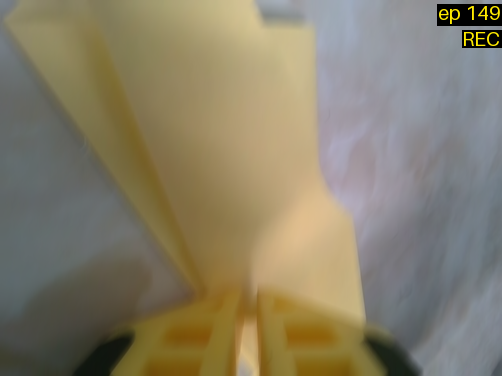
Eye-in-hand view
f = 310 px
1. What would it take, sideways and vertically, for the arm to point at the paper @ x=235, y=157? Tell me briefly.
Slide 0.1 inches to the left and 1.7 inches up.
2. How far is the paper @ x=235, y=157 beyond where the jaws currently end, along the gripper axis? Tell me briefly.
The paper @ x=235, y=157 is 0.3 inches ahead.
